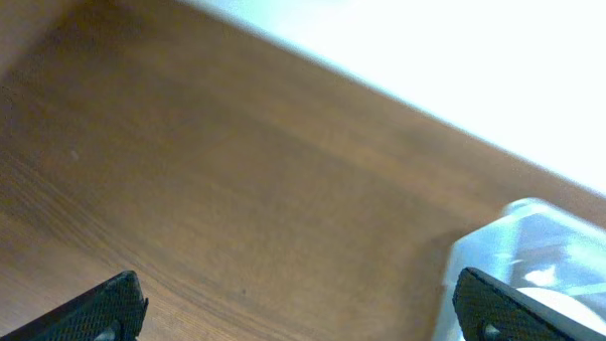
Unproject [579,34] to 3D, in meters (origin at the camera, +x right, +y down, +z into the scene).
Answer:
(0.297, -0.146, 0.347)

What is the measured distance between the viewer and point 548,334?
6.1 cm

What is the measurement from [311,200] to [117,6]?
18.05 inches

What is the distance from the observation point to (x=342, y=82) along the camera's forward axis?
0.540 metres

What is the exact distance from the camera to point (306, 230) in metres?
0.445

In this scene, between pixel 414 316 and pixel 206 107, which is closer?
pixel 414 316

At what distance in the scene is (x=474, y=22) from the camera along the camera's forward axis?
15.17 inches

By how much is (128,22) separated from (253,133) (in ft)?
0.941

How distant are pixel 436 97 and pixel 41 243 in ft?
1.908

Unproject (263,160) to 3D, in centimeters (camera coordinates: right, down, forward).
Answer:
(-5.7, -1.5, 47.4)

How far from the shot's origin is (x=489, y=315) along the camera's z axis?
0.079m

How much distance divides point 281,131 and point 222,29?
0.698 feet

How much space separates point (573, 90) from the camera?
403 mm

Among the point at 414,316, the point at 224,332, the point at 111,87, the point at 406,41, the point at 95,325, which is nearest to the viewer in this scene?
the point at 95,325

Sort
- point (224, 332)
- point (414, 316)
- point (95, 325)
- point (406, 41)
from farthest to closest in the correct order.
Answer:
point (406, 41)
point (414, 316)
point (224, 332)
point (95, 325)

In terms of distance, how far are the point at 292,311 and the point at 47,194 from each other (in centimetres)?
35.1

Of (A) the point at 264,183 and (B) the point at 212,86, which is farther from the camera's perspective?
(B) the point at 212,86

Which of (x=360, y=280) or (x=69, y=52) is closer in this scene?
(x=360, y=280)

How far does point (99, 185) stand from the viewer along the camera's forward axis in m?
0.433

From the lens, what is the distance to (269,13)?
0.512 meters

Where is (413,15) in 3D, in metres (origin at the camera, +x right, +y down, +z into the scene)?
(0.140, -0.197, 0.413)

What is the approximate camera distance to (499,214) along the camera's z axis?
1.599 ft

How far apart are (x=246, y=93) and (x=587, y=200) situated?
1.863 ft
